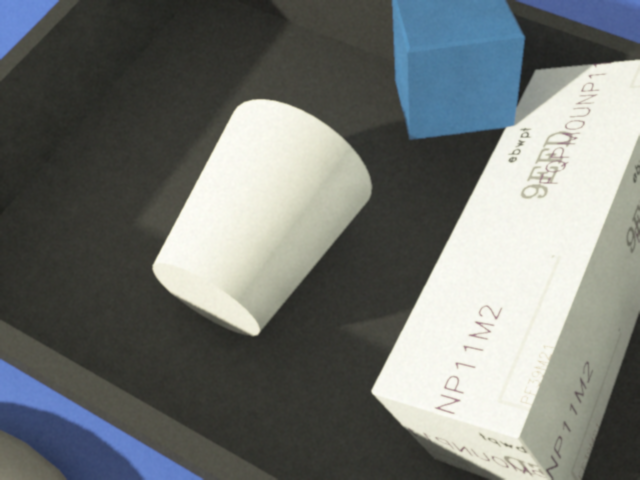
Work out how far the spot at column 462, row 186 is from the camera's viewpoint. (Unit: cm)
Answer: about 41.1 cm
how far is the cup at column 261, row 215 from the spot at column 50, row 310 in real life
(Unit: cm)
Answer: about 14.8 cm
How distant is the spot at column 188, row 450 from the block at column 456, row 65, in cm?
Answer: about 21.5 cm
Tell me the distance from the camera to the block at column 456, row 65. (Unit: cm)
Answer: about 32.9 cm
